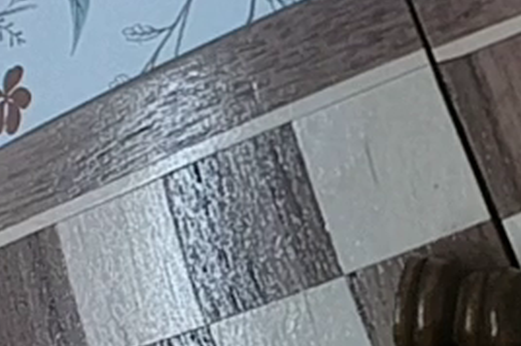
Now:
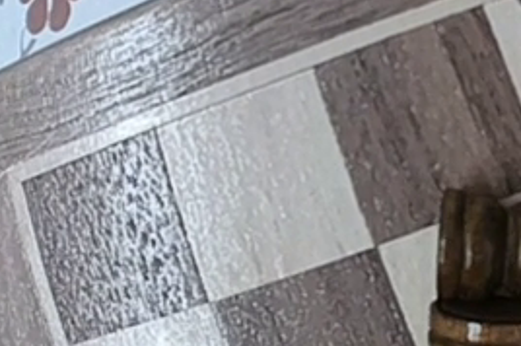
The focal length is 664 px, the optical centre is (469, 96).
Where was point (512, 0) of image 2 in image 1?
[315, 117]
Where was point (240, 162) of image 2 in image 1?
[112, 252]
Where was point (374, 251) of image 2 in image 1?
[206, 329]
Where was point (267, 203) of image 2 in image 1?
[130, 285]
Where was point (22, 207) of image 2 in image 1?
out of view
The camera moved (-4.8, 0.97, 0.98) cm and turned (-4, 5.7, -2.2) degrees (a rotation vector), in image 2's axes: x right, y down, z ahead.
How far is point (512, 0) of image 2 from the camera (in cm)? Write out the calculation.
Match in image 1: (315, 117)
Lens distortion: small
Corrected for the turn = (315, 117) rotated by (4, -5.7, 2.2) degrees = (244, 63)
Shift in x = 244 - 512 = -268 px
Pixels from centre = 244 - 469 = -225 px
Depth = (focal length * move right - pixels from centre * move ahead) / shift = (664 * (-4.8) - (-225) * 0.98) / (-268) = (-3187.2 - (-220.5)) / (-268) = -2966.7 / (-268) = 11.1 cm
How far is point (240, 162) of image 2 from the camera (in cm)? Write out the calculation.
Match in image 1: (112, 252)
Lens distortion: too large to triangulate
Depth by eye ~ 10.3 cm
